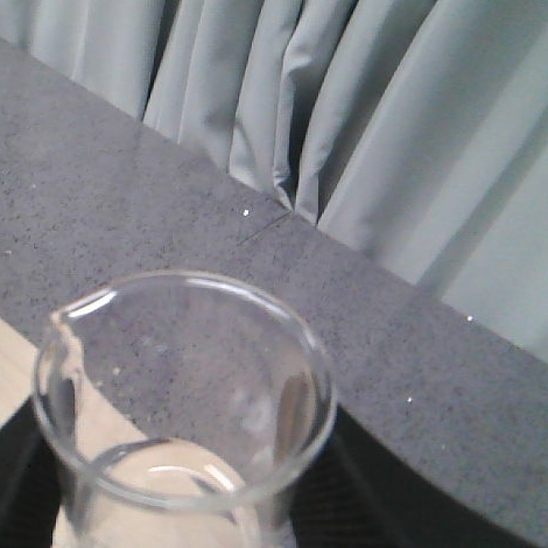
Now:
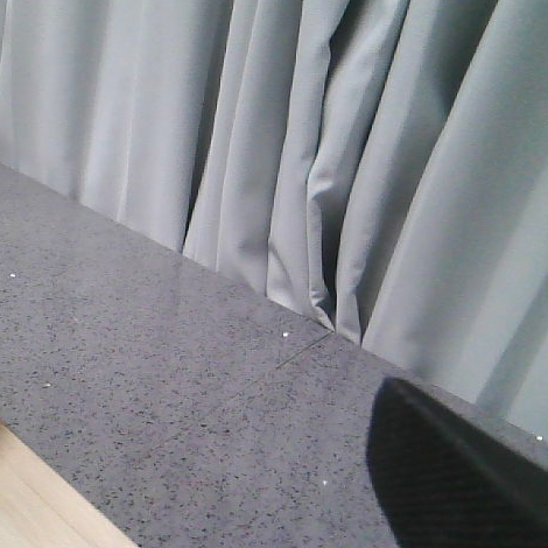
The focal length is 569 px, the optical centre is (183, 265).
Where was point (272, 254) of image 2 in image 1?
[237, 130]
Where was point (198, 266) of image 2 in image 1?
[160, 136]
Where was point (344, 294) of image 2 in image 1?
[307, 176]
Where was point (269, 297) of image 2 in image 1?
[231, 174]
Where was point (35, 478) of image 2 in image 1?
[5, 344]
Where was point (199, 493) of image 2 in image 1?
[164, 360]
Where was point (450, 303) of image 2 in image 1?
[408, 191]
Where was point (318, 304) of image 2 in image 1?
[280, 184]
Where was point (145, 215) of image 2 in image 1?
[104, 75]
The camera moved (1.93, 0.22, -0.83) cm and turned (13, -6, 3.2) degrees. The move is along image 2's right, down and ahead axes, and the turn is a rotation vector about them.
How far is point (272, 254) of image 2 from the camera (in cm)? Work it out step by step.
Match in image 1: (237, 130)
Lens distortion: small
Without the rotation = (237, 130) rotated by (-13, 6, -3.2) degrees = (292, 256)
Disparity in x = 292 − 272 = 20 px
Pixels from centre = 292 − 183 = 109 px
Depth = (focal length × move right − pixels from centre × move ahead) ÷ disparity = (569 × 1.93 − 109 × (-0.83)) ÷ 20 = (1098.17 − (-90.47)) ÷ 20 = 1188.64 ÷ 20 = 59.4 cm
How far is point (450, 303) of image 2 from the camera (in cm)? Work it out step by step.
Match in image 1: (408, 191)
Lens distortion: small
Without the rotation = (408, 191) rotated by (-13, 6, -3.2) degrees = (477, 306)
Disparity in x = 477 − 450 = 27 px
Pixels from centre = 477 − 183 = 294 px
Depth = (focal length × move right − pixels from centre × move ahead) ÷ disparity = (569 × 1.93 − 294 × (-0.83)) ÷ 27 = (1098.17 − (-244.02)) ÷ 27 = 1342.19 ÷ 27 = 49.7 cm
